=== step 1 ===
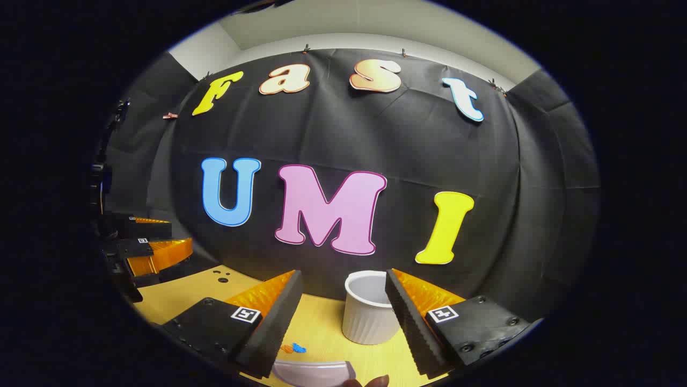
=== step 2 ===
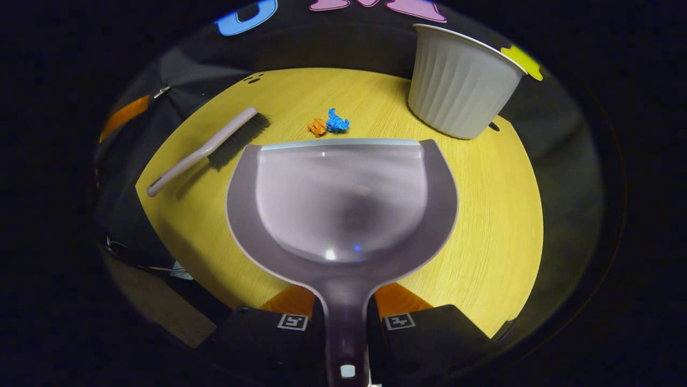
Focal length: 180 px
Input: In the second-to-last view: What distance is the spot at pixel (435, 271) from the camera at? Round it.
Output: Approx. 22 in.
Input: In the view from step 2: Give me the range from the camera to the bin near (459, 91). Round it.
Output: Approx. 7 in.
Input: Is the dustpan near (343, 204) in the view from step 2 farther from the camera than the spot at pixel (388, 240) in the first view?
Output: No.
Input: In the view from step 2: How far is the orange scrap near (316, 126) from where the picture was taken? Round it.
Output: Approx. 10 in.
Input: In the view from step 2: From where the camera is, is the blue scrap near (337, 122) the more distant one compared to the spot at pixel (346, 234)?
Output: Yes.
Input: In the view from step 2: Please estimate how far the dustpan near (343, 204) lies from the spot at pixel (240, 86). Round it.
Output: Approx. 30 in.
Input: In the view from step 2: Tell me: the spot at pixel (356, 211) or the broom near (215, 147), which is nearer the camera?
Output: The spot at pixel (356, 211).
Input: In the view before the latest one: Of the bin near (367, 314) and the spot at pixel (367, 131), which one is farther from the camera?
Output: The spot at pixel (367, 131).
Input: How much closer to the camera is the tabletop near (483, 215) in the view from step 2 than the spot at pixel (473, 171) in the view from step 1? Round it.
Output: 12 in.
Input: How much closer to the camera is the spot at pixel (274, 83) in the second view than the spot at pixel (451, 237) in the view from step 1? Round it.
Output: 4 in.
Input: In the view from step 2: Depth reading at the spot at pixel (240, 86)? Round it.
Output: Approx. 19 in.
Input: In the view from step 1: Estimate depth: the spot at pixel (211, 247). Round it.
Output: Approx. 27 in.
